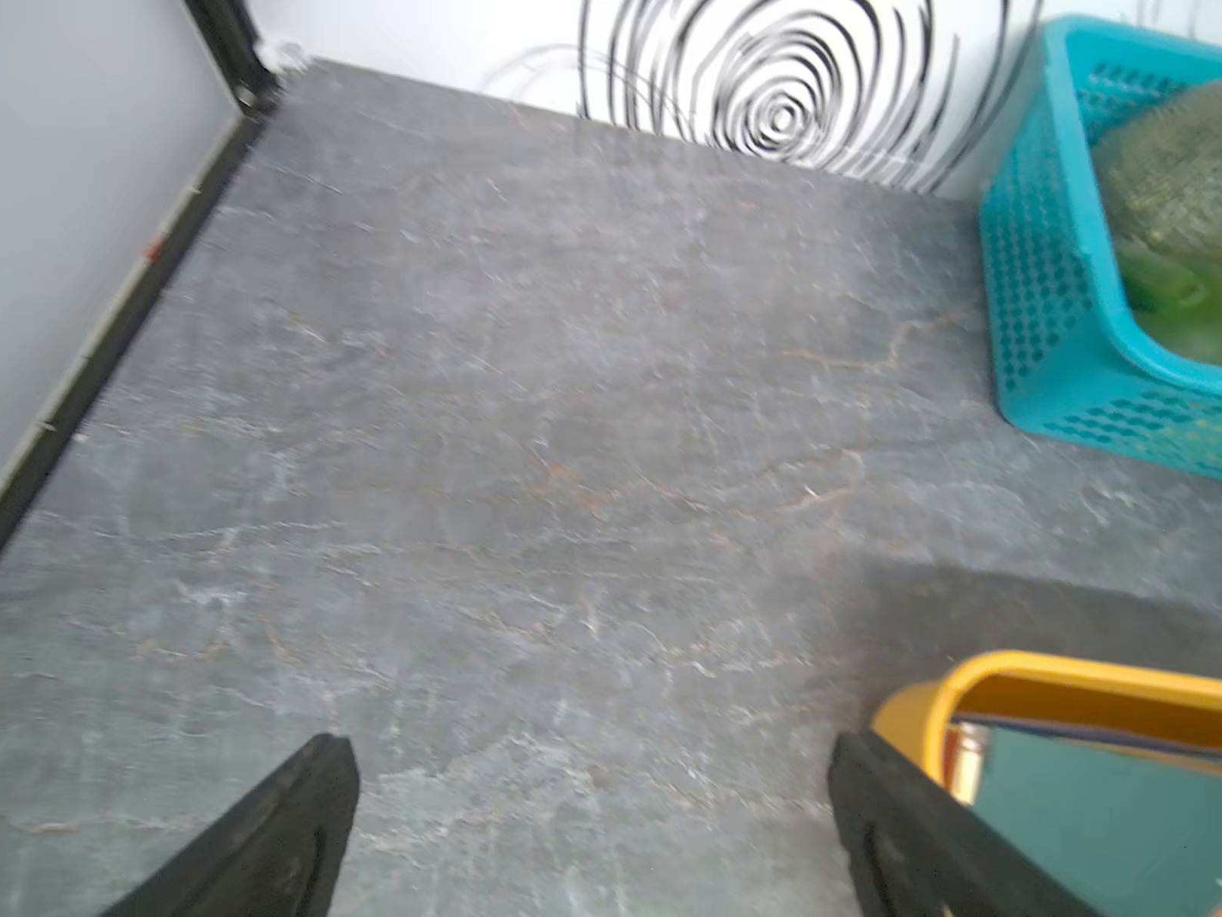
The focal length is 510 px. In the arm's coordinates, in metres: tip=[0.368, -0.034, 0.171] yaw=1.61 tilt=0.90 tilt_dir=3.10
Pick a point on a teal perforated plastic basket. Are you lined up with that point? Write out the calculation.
Teal perforated plastic basket: pixel (1091, 387)
Spot straight below the gripper: (555, 726)
Offset right in the picture ≈ 0.274 m
Offset up in the picture ≈ 0.148 m
Picture right, in the arm's axes = (cos(yaw), sin(yaw)) = (cos(1.61), sin(1.61)) = (-0.039, 0.999)
Picture up, in the arm's axes = (-sin(yaw), cos(yaw)) = (-0.999, -0.039)
Move = offset right × picture right + offset up × picture up = 0.274 × (-0.039, 0.999) + 0.148 × (-0.999, -0.039) = (-0.159, 0.268) m
New position = tip + move = (0.368, -0.034) + (-0.159, 0.268) = (0.209, 0.234) m
Length of the move = √((-0.159)² + 0.268²) = 0.312 m
Lined up (within 0.02 m)? 0.312 ≥ 0.02, so no
